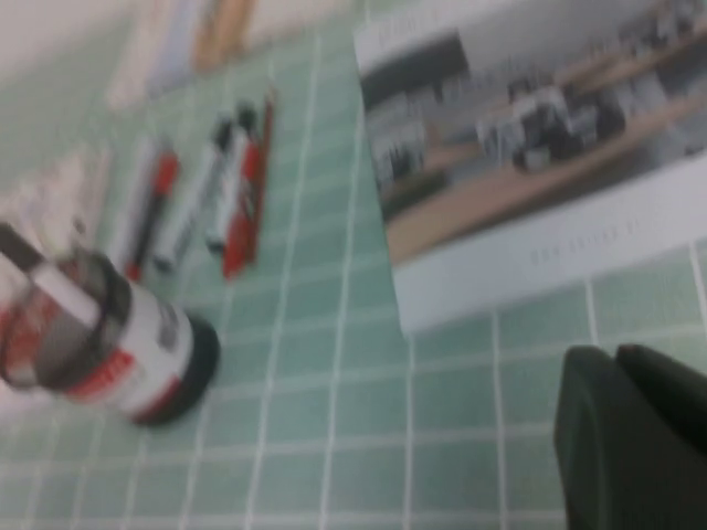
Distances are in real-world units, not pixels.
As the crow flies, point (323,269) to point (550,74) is 6 inches.
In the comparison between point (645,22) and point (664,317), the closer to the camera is point (664,317).
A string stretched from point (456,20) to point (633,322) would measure 8 inches.
